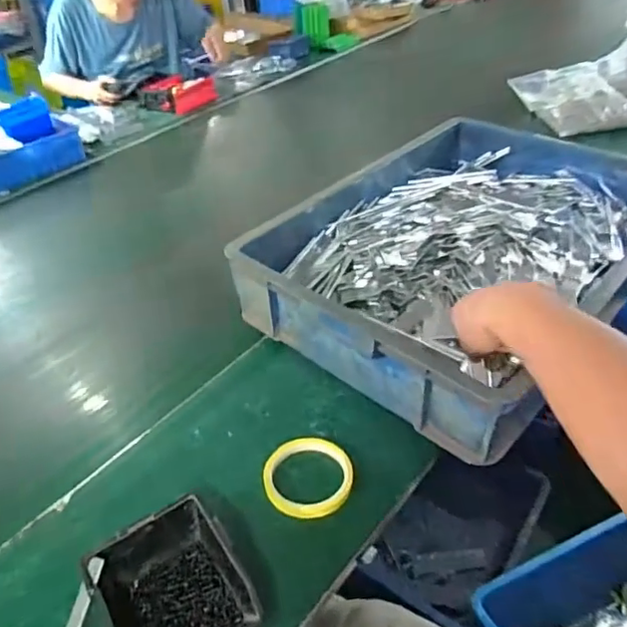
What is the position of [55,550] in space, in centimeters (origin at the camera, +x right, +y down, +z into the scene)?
(-26.7, 24.4, 58.5)

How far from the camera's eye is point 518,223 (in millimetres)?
856

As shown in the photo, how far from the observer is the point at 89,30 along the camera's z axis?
1.820m

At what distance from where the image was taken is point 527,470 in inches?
46.60

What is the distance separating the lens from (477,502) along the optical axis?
1.205 metres

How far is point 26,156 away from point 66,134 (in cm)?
11.6

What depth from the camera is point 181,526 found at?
57.7 centimetres

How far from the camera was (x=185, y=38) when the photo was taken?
1909mm

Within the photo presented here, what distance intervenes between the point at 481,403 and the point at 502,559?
762 mm

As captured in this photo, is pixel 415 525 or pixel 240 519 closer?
pixel 240 519

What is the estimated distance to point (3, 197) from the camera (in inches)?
49.37

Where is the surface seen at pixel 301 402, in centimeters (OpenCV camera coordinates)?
(-1.6, 11.0, 71.6)

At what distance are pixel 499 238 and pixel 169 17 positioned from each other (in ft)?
4.996

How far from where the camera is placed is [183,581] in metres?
0.542

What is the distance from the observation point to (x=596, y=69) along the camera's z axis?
1.422 meters

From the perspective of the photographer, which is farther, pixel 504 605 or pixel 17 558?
pixel 504 605

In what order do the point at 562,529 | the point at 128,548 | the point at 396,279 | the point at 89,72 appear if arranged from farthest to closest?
the point at 89,72 → the point at 562,529 → the point at 396,279 → the point at 128,548

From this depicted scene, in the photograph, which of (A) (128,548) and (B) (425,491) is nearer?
(A) (128,548)

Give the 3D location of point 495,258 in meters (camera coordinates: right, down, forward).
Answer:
(0.266, -0.082, 0.837)

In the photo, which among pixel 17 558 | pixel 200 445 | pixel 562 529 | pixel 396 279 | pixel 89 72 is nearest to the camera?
pixel 17 558

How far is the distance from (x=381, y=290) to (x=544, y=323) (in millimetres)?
350

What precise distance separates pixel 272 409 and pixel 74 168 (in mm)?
964

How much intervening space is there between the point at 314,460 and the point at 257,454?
0.069m
